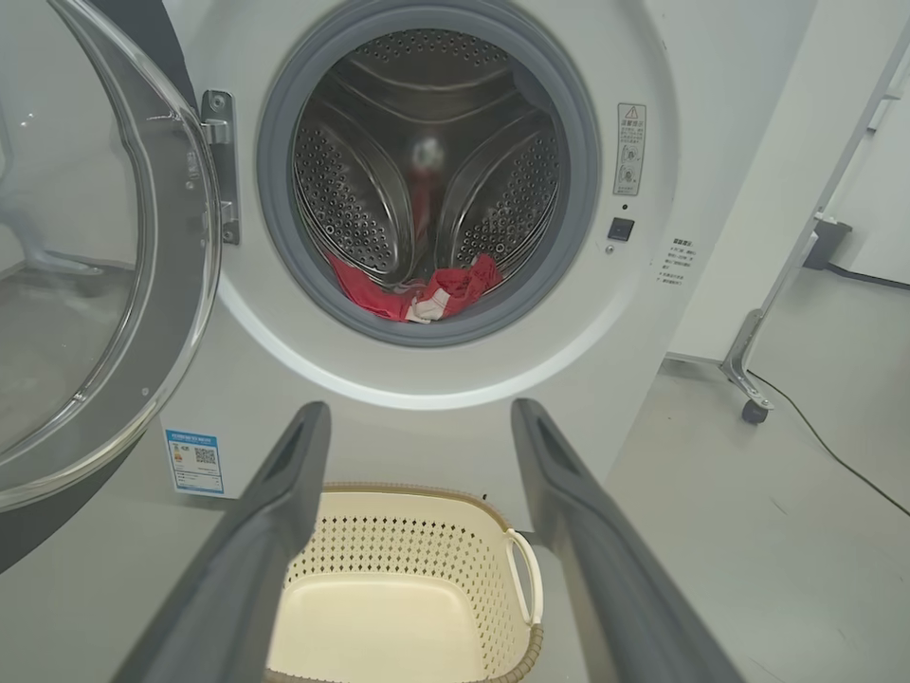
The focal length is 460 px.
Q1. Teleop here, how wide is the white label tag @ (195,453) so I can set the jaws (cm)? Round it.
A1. My estimate is 6 centimetres.

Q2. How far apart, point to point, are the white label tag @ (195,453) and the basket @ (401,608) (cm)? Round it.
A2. About 31 centimetres, straight-line.

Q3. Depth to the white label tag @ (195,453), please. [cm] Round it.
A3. It's about 58 centimetres away.

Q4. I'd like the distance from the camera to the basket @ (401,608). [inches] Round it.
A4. Maybe 21 inches.

